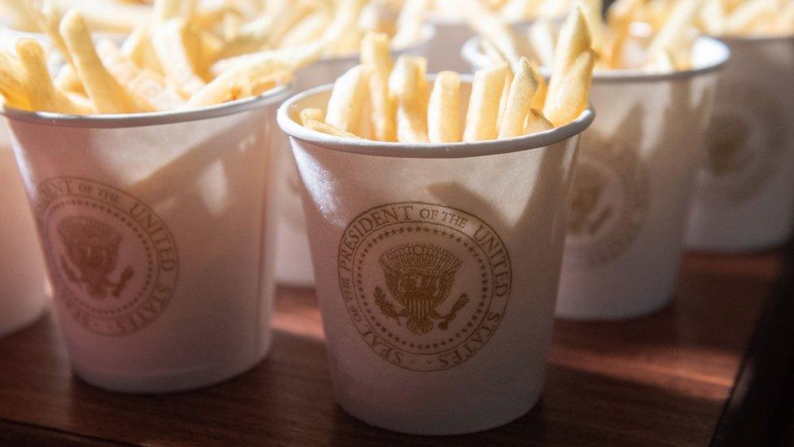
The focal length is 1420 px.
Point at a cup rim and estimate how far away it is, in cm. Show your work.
Location: (425, 148)
Edges: (281, 129), (582, 131)
Span in the image = √((582 - 281)² + (131 - 129)²) = 301 px
True span ≈ 7.2 cm
Distance from the camera = focal length · true span / span in the image = 1420 · 7.2 / 301 = 34.0 cm
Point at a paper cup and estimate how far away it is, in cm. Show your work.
Location: (434, 269)
Edges: (417, 146), (459, 432)
Span in the image = √((459 - 417)² + (432 - 146)²) = 289 px
True span ≈ 7.2 cm
Distance from the camera = focal length · true span / span in the image = 1420 · 7.2 / 289 = 35.4 cm
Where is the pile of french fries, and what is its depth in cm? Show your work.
Location: (439, 105)
Edges: (300, 112), (591, 81)
Span in the image = √((591 - 300)² + (112 - 81)²) = 293 px
True span ≈ 7.5 cm
Distance from the camera = focal length · true span / span in the image = 1420 · 7.5 / 293 = 36.3 cm
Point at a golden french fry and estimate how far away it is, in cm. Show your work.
Location: (380, 85)
Edges: (374, 33), (386, 140)
Span in the image = √((386 - 374)² + (140 - 33)²) = 108 px
True span ≈ 2.9 cm
Distance from the camera = focal length · true span / span in the image = 1420 · 2.9 / 108 = 38.1 cm
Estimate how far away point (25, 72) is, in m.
0.369
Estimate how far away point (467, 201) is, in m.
0.342
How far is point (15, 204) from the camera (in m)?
0.432
